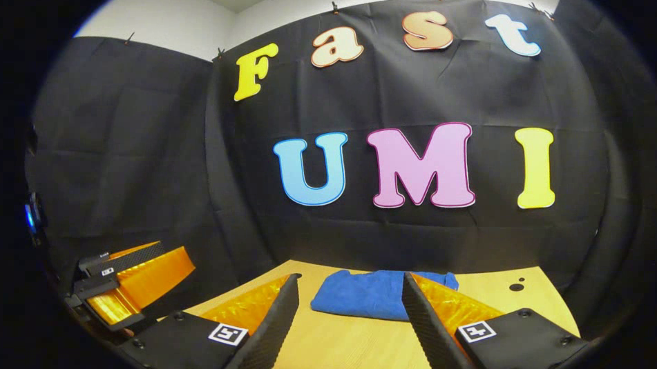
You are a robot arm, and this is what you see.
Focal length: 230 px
Input: Less than 910 mm between the lens and the spot at (485, 190)?
Output: yes
Input: camera-to-spot at (212, 67) minus camera-to-spot at (462, 178)? (Unit: mm) Digits only.
Output: 440
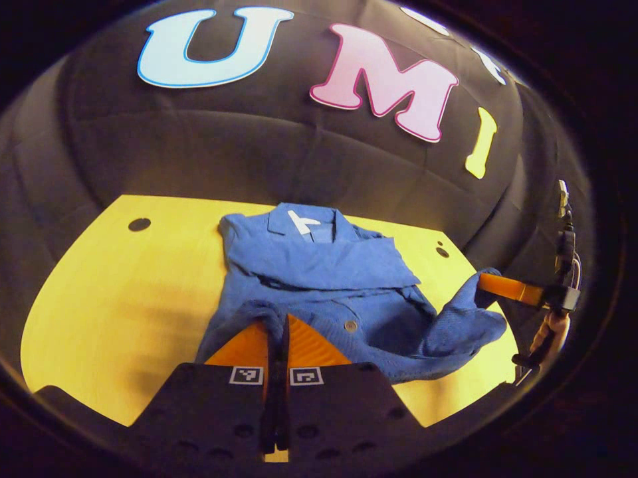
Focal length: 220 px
Input: Less than 100 mm between the lens and the spot at (192, 315)?
Output: no
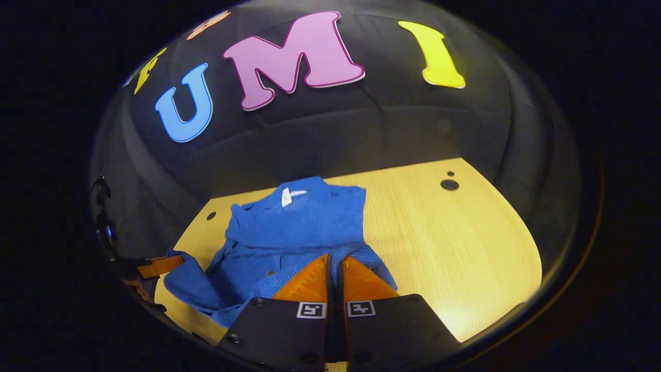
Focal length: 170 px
Input: Less than 1000 mm between the lens and the spot at (244, 178)?
Output: yes
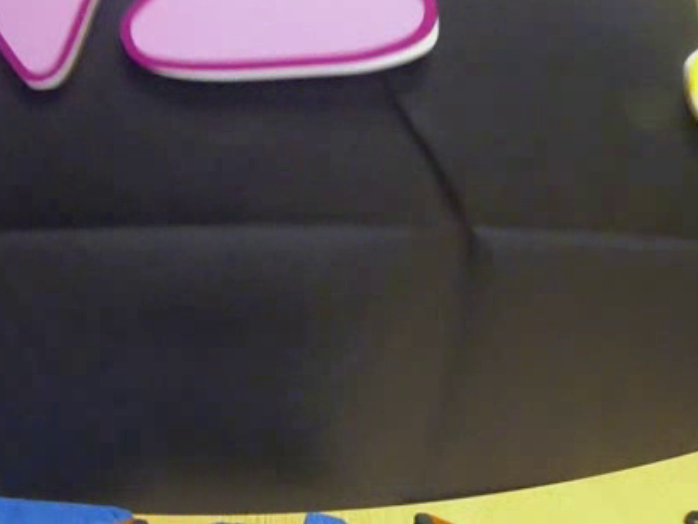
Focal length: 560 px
Input: Less than 700 mm between the lens and the spot at (212, 441)?
Output: yes
